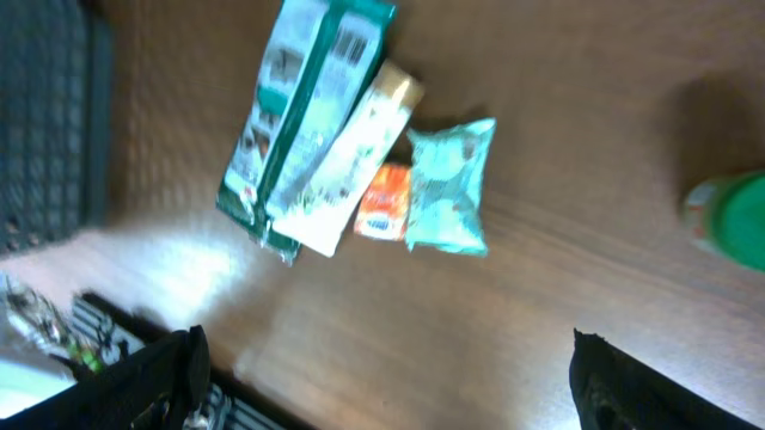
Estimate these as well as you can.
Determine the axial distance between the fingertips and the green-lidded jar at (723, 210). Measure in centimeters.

15.9 centimeters.

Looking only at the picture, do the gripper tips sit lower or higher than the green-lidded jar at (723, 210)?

Lower.

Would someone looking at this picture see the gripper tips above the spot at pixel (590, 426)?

Yes.

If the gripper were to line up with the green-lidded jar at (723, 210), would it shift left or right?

Right.

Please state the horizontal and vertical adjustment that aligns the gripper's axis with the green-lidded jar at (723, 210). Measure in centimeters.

22.5 centimeters right, then 3.1 centimeters down.

